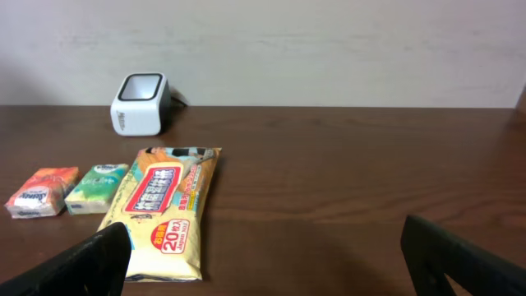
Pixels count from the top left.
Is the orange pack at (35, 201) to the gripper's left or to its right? Left.
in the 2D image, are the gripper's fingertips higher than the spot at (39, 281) Yes.
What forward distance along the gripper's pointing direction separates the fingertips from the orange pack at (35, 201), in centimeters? 18.1 cm.
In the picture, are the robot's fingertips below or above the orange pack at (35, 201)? Below.
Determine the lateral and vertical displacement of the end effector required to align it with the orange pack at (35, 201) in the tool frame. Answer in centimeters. 26.5 cm left, then 11.6 cm down.
